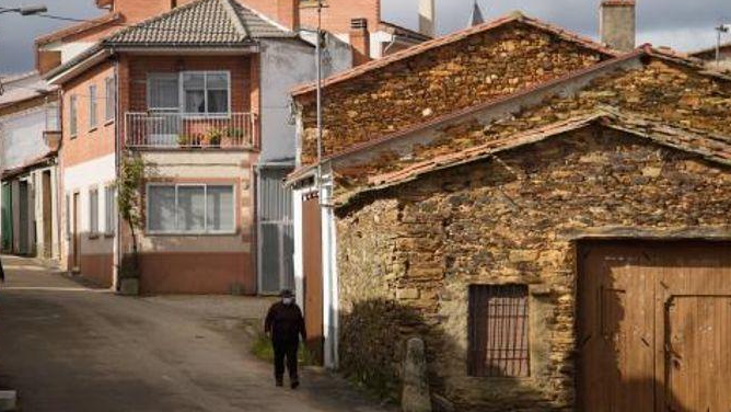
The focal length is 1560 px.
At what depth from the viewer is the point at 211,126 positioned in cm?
4139

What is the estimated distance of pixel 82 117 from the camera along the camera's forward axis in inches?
1817

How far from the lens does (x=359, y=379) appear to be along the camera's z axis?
25.0 metres

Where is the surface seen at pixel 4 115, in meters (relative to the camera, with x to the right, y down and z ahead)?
(-14.70, -3.68, 63.64)

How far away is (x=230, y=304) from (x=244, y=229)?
11.2 feet

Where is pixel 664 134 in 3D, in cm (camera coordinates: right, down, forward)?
(441, -106, 2290)

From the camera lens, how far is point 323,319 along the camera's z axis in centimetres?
2873

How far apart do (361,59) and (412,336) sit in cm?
2290

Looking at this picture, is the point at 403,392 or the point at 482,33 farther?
the point at 482,33

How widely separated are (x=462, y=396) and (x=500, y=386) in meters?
0.58

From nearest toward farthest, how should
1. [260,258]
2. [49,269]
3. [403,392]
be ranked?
[403,392], [260,258], [49,269]

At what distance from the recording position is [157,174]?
41322mm

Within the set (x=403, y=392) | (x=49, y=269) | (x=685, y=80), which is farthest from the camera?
(x=49, y=269)

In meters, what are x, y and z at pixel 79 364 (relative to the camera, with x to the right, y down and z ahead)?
(-4.77, 2.64, 25.97)

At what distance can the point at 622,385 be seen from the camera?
75.3 feet

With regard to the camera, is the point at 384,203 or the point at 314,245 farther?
the point at 314,245

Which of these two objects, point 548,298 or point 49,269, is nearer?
point 548,298

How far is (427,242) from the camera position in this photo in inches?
895

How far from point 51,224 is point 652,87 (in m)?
32.1

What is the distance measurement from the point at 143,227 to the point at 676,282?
2099 centimetres

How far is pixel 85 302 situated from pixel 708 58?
15431 mm

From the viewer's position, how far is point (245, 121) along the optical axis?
136 feet

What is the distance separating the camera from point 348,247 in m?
26.5
